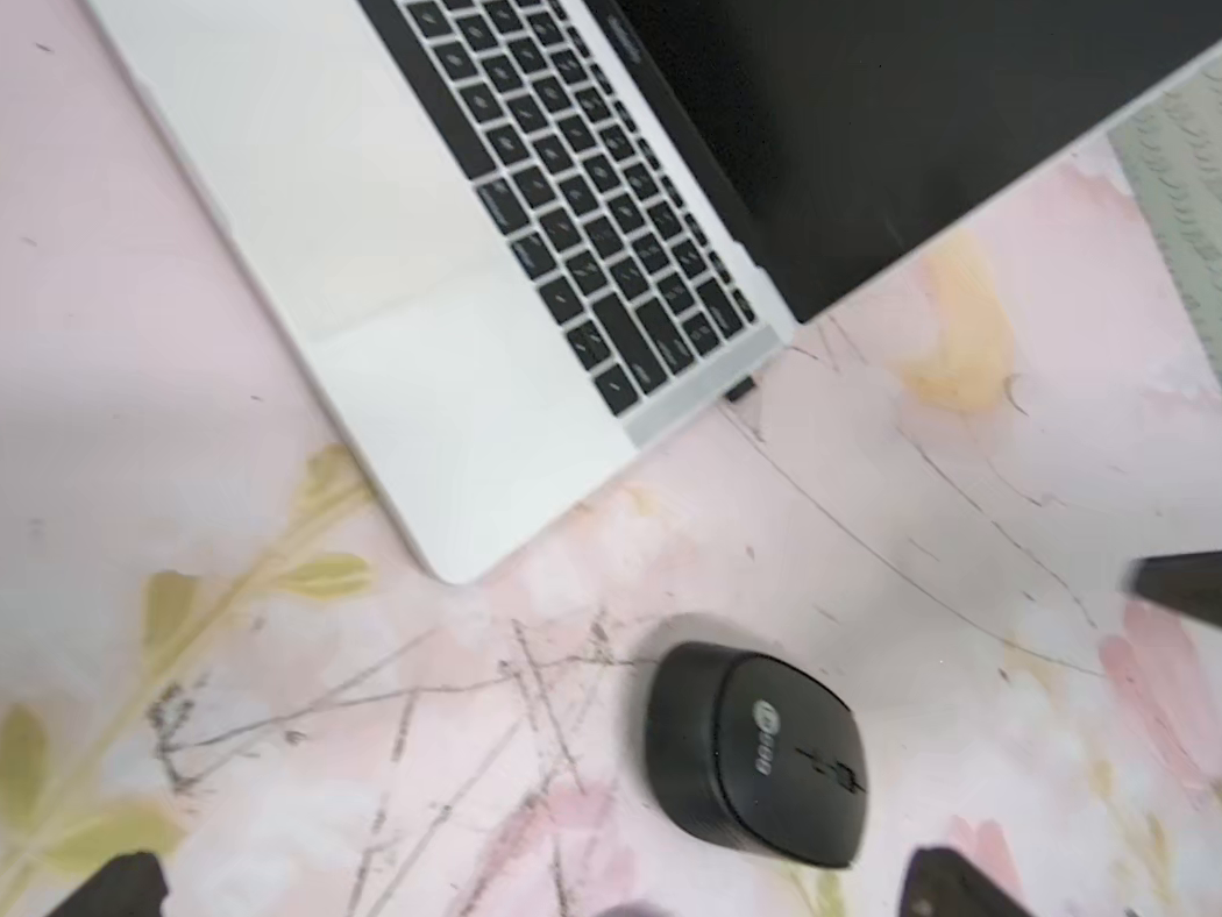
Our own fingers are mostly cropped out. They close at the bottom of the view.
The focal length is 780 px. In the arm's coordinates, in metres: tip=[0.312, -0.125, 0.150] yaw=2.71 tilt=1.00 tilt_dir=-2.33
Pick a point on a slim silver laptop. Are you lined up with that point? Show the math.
Slim silver laptop: pixel (352, 171)
Where the gripper would land, going straight down: (304, 877)
Gap right in the image ≈ -0.012 m (as if seen from straight overhead; perspective puts the point's pixel right of the landing spot)
Gap up in the image ≈ 0.206 m
Image right, in the arm's axes = (cos(yaw), sin(yaw)) = (cos(2.71), sin(2.71)) = (-0.908, 0.418)
Image up, in the arm's axes = (-sin(yaw), cos(yaw)) = (-0.418, -0.908)
Move = gap right × image right + gap up × image up = -0.012 × (-0.908, 0.418) + 0.206 × (-0.418, -0.908) = (-0.075, -0.192) m
New position = tip + move = (0.312, -0.125) + (-0.075, -0.192) = (0.237, -0.317) m
Length of the move = √((-0.075)² + (-0.192)²) = 0.206 m
Lined up (within 0.02 m)? 0.206 ≥ 0.02, so no
